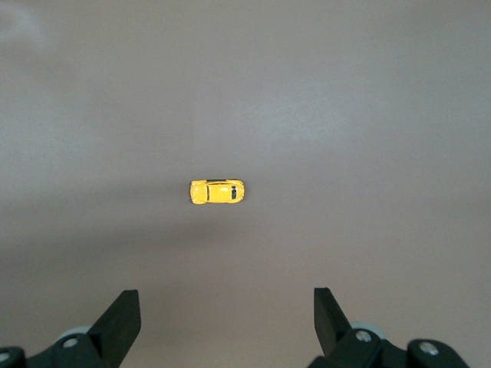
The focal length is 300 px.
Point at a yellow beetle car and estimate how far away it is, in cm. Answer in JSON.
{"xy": [222, 191], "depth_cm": 55.8}
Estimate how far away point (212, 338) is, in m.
0.635
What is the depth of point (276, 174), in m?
0.595
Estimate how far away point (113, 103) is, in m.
0.575
